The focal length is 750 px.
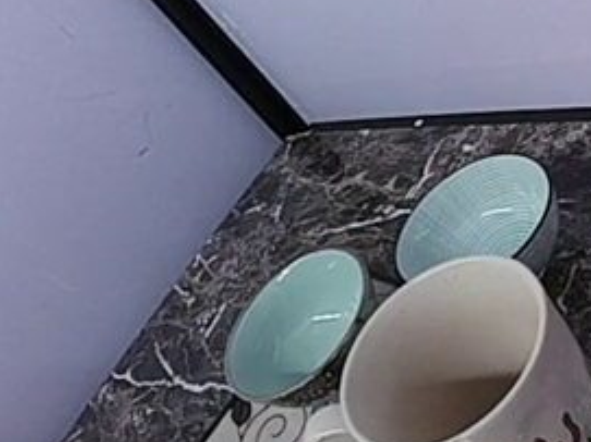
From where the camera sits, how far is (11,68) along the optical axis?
0.768 meters

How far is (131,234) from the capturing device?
2.792 feet

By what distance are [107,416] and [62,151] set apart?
291mm

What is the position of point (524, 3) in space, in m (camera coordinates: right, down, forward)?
(0.170, -0.166, 0.529)

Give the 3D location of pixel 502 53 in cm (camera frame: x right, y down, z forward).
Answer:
(17.0, -14.0, 59.2)

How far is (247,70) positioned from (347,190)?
26.3cm

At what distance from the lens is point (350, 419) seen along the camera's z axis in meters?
0.283

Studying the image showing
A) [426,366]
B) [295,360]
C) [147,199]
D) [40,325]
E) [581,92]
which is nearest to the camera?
[426,366]

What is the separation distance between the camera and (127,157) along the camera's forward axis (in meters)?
0.847

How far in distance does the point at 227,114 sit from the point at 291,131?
0.083 m

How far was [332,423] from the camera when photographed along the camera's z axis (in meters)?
0.311

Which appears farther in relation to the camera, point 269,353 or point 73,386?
point 73,386

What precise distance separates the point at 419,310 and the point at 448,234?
183 millimetres

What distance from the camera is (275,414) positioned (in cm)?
53.4

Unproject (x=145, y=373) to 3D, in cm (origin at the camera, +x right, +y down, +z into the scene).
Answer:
(-15.4, 15.3, 74.0)

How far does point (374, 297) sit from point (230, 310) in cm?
26.8

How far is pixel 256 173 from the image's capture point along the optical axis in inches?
36.87

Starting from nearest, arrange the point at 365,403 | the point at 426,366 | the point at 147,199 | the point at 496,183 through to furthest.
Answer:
the point at 365,403 → the point at 426,366 → the point at 496,183 → the point at 147,199

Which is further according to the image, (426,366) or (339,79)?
(339,79)

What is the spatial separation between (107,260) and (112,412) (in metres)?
0.184

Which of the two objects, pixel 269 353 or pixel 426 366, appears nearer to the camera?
pixel 426 366

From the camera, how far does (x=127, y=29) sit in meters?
0.838

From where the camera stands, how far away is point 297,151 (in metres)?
0.845
